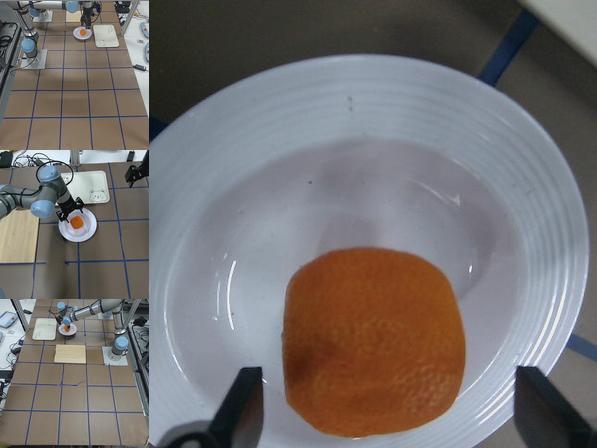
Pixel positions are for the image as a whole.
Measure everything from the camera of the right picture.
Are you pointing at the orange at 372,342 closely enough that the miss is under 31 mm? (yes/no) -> yes
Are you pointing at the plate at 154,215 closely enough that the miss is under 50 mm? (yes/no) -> no
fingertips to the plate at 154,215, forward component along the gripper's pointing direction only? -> 14 mm
